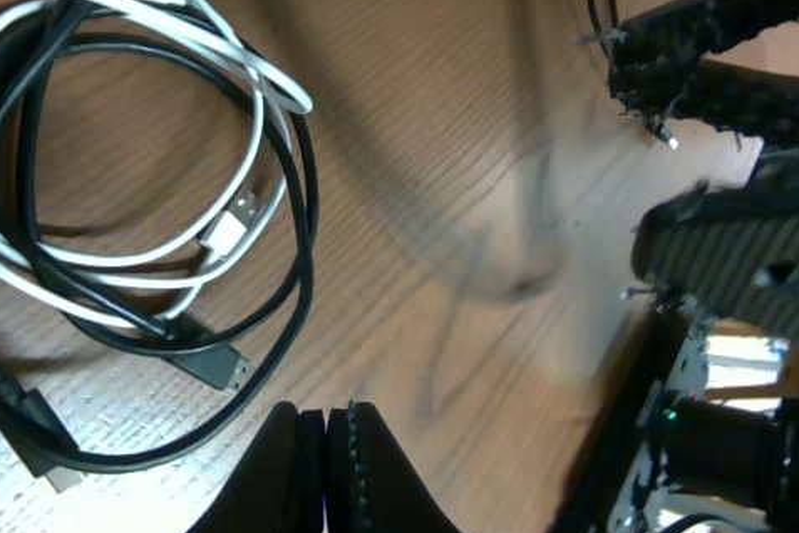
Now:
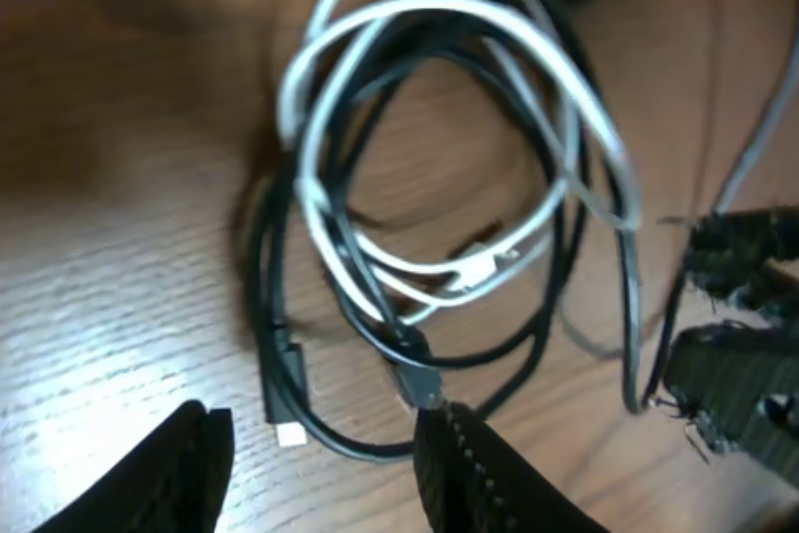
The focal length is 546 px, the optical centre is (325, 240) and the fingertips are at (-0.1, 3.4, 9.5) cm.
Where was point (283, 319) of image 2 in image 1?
[10, 371]
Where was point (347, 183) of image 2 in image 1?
[25, 213]
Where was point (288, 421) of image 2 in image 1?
[50, 469]
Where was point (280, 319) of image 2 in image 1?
[1, 373]
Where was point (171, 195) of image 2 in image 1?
out of view
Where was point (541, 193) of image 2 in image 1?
[249, 137]
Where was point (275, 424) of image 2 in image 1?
[44, 477]
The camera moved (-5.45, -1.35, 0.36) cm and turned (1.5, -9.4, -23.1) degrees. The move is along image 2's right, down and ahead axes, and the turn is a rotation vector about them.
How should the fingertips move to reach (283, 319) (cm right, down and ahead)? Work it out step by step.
In image 1: (10, 371)
Lens distortion: small
Corrected for the turn = (10, 371) rotated by (-1.5, 9.4, 23.1) degrees = (91, 267)
Shift in x = 91 - 283 = -192 px
Pixels from centre = 91 - 325 = -234 px
Depth = (focal length × move right - pixels from centre × move ahead) / shift = (546 × (-5.45) - (-234) × 0.36) / (-192) = (-2975.7 - (-84.24)) / (-192) = -2891.46 / (-192) = 15.1 cm
Right of the camera = (x - centre x) × depth / focal length = (283 - 325) × 15.1 / 546 = -1.2 cm
Down from the camera = (y - centre y) × depth / focal length = (319 - 240) × 15.1 / 546 = 2.2 cm
Offset = (right, down, depth) - fingertips = (-1.2, 2.2, 15.1) - (-0.1, 3.4, 9.5) = (-1.1, -1.2, 5.6) cm
Between the fingers? no
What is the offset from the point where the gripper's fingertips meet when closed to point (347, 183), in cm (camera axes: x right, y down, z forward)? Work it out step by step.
In image 1: (25, 213)
Lens distortion: small
Corrected for the turn = (25, 213) rotated by (-1.5, 9.4, 23.1) degrees = (160, 138)
Shift in x = 160 - 347 = -187 px
Pixels from centre = 160 - 325 = -165 px
Depth = (focal length × move right - pixels from centre × move ahead) / shift = (546 × (-5.45) - (-165) × 0.36) / (-187) = (-2975.7 - (-59.4)) / (-187) = -2916.3 / (-187) = 15.6 cm
Right of the camera = (x - centre x) × depth / focal length = (347 - 325) × 15.6 / 546 = 0.6 cm
Down from the camera = (y - centre y) × depth / focal length = (183 - 240) × 15.6 / 546 = -1.6 cm
Offset = (right, down, depth) - fingertips = (0.6, -1.6, 15.6) - (-0.1, 3.4, 9.5) = (0.7, -5.0, 6.1) cm
Between the fingers? no
